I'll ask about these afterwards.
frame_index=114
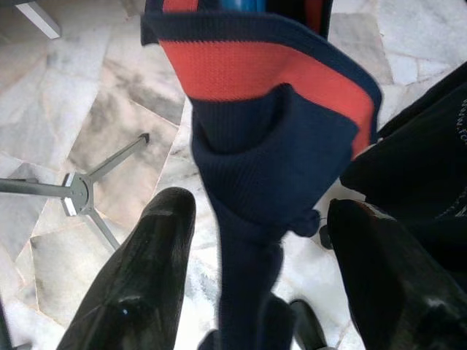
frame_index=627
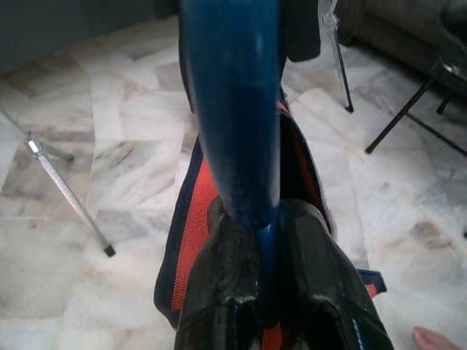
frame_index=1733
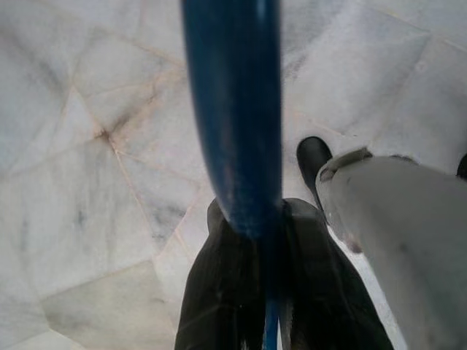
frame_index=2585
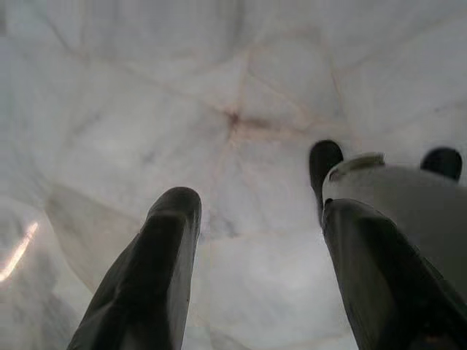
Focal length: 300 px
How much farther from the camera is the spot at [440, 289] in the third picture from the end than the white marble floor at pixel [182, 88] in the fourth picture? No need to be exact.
20 centimetres
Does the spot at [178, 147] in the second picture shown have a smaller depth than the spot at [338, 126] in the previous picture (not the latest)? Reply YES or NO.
NO
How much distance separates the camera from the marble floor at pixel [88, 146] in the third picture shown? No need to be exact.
roughly 73 centimetres
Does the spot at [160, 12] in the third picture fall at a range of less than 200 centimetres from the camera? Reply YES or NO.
YES
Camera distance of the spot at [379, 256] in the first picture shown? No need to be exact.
roughly 7 centimetres
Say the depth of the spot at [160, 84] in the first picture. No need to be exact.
roughly 95 centimetres
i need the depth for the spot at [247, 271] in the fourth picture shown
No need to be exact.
roughly 70 centimetres
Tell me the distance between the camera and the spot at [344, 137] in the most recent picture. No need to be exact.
roughly 62 centimetres
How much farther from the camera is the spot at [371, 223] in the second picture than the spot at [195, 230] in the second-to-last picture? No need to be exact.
27 centimetres
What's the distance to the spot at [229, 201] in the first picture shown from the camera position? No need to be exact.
roughly 8 centimetres
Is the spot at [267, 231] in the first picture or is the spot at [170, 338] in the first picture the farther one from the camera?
the spot at [267, 231] in the first picture
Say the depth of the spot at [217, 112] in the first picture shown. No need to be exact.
roughly 7 centimetres
